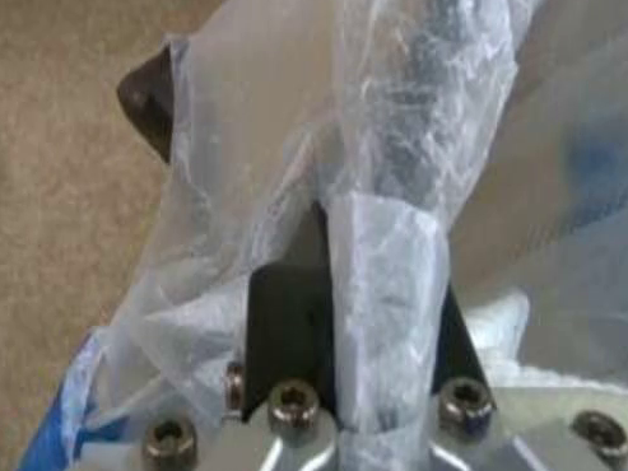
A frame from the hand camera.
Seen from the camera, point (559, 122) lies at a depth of 190 millimetres.
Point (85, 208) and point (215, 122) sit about 337 millimetres from each other.
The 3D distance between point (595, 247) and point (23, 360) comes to 342 millimetres.
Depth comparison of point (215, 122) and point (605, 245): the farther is point (605, 245).
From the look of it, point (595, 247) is 212 millimetres from the camera.
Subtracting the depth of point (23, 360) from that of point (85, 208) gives 81 millimetres.
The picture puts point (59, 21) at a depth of 570 millimetres.
